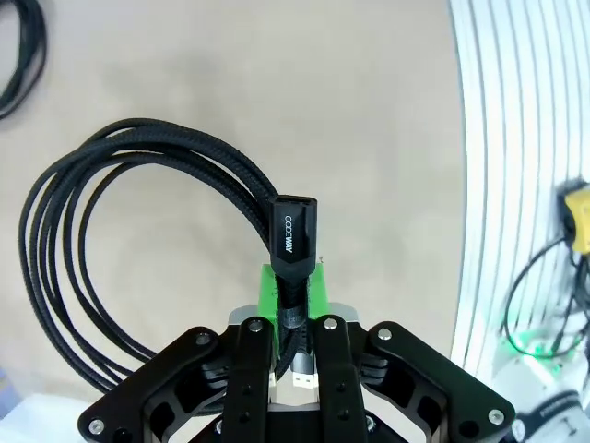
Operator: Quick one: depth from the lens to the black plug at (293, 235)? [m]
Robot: It's 0.129 m away.
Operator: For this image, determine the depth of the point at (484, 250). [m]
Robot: 0.399 m or so.
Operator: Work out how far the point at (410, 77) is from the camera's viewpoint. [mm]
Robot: Its depth is about 201 mm.
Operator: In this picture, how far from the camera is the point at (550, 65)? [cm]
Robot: The depth is 31.0 cm.
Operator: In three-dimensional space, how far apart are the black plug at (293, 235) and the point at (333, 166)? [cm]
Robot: They're about 10.8 cm apart.
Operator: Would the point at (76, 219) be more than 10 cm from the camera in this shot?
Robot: yes
